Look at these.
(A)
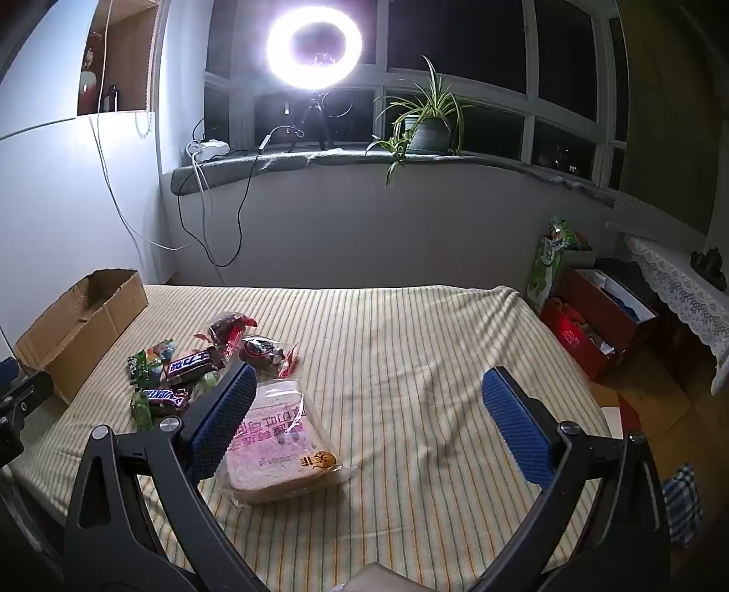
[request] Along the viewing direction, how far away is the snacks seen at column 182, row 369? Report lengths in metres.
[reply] 0.251 m.
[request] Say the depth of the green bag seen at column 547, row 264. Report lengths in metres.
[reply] 0.755 m.
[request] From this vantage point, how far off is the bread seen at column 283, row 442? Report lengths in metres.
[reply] 0.181 m.
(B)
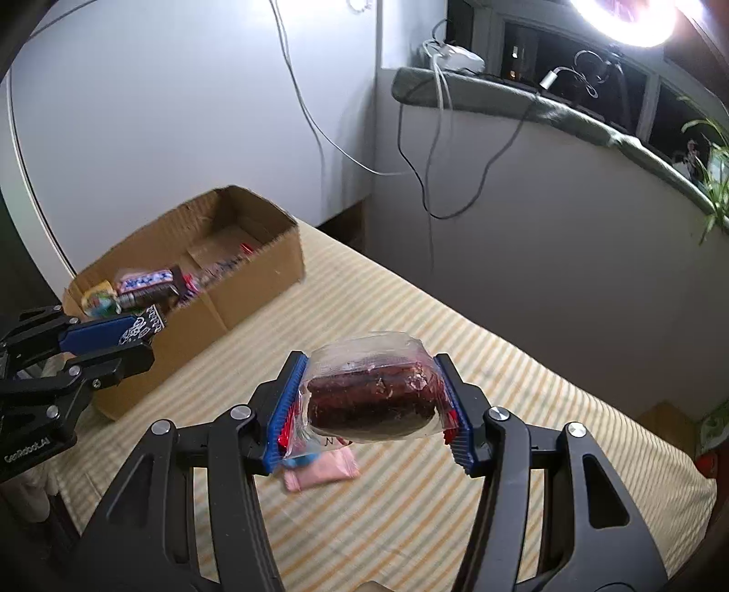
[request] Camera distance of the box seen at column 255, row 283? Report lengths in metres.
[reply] 0.227 m.
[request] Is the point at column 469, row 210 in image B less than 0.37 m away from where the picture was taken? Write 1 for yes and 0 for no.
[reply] 0
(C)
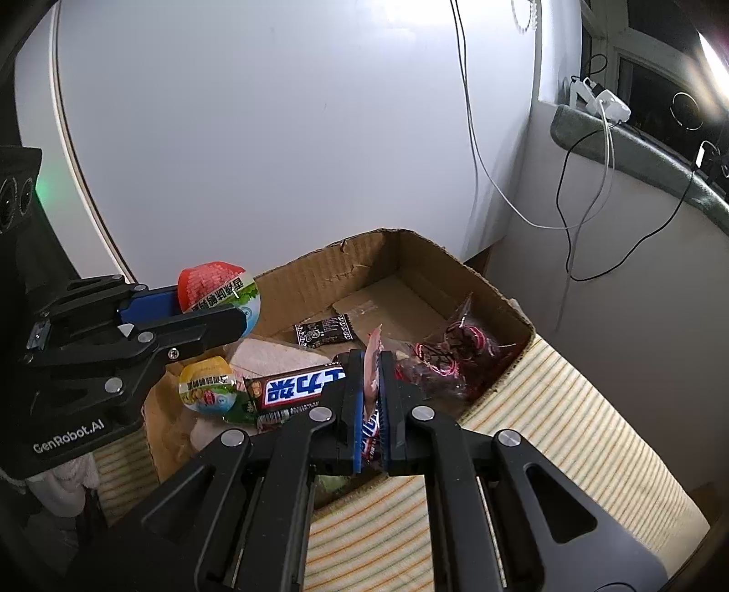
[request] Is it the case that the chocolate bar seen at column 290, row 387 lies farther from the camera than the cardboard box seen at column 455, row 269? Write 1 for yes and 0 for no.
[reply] 0
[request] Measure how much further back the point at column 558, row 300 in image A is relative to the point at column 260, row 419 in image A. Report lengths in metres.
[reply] 0.548 m.
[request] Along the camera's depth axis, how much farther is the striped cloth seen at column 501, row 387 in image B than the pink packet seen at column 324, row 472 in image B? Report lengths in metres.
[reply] 0.045 m.
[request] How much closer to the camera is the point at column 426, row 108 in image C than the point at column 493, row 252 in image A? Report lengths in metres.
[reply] 0.534 m.
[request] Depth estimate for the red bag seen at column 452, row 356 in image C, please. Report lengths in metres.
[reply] 0.188 m.
